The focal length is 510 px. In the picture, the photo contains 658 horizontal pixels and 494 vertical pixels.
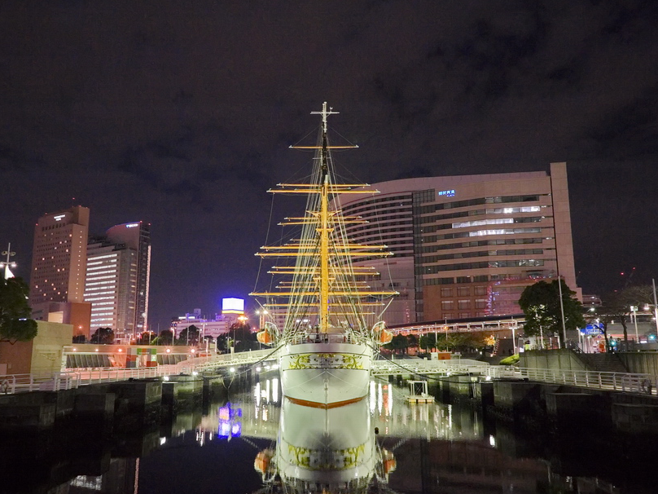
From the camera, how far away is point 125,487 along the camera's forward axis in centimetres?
1703

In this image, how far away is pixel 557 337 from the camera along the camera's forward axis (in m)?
60.3

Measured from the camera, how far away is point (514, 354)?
68353 mm

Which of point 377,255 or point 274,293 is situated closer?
point 274,293

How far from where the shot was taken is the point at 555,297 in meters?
53.5

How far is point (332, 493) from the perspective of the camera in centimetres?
1624

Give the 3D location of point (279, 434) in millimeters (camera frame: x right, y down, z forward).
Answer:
(-2833, 10815, 28866)

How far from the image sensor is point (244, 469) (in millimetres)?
20263

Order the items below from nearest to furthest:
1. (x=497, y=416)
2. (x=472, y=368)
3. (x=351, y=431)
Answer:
(x=351, y=431), (x=497, y=416), (x=472, y=368)

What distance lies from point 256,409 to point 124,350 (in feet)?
125

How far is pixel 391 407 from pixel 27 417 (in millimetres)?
28181

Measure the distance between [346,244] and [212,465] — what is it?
2858 cm

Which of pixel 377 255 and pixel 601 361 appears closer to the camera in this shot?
pixel 601 361

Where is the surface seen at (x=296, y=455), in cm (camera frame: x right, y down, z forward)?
(-143, 930, 2227)

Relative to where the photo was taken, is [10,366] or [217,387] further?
[217,387]

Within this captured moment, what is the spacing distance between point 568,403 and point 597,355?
16.9 metres

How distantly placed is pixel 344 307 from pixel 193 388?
31.4 m

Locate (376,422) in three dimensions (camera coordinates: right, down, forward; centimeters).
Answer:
(308, 1136, 3231)

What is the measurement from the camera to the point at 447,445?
25.0 meters

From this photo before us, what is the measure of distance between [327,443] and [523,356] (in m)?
31.8

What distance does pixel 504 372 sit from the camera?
42.5m

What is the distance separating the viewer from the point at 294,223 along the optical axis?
1924 inches

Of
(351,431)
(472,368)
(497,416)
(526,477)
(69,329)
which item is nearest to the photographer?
(526,477)
